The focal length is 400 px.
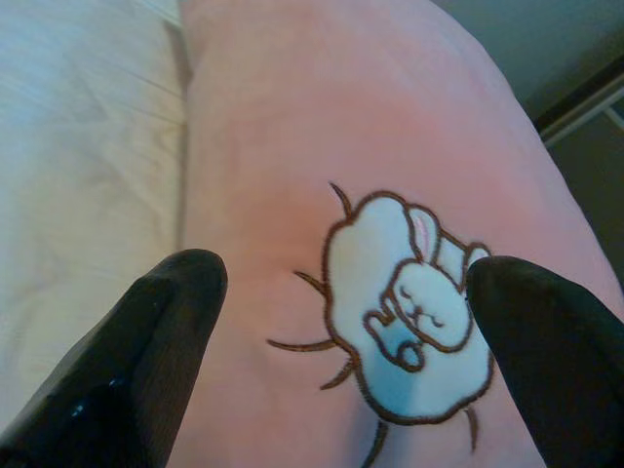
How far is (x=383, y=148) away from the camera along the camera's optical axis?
18.3cm

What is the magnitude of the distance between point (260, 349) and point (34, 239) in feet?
0.447

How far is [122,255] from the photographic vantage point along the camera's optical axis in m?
0.216

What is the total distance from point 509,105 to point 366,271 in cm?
18.2

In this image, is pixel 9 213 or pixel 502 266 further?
pixel 9 213

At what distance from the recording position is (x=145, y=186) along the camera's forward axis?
249 millimetres

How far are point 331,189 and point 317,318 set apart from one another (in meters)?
0.057

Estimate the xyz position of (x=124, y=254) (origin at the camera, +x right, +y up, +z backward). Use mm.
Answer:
(-106, -11, -217)

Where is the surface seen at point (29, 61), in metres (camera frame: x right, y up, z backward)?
(-0.184, 0.111, -0.249)

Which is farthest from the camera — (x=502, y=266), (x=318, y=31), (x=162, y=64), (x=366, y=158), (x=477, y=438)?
(x=162, y=64)

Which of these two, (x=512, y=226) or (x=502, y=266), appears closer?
(x=502, y=266)

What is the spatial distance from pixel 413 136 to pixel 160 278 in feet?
0.488

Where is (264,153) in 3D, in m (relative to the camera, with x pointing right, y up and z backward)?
(-0.025, 0.040, -0.193)

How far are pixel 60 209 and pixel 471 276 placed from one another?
0.209m

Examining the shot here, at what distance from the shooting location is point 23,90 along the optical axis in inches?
9.29

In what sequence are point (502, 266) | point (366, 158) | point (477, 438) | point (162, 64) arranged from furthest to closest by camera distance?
point (162, 64), point (366, 158), point (477, 438), point (502, 266)

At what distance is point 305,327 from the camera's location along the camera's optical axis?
0.481 ft

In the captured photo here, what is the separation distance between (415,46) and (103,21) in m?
0.248

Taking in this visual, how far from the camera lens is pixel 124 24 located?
32.4cm

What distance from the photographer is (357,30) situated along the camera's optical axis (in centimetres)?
22.8

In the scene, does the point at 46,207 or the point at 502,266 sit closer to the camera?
the point at 502,266

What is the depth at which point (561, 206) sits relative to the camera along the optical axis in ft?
0.723

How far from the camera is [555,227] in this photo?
0.205m
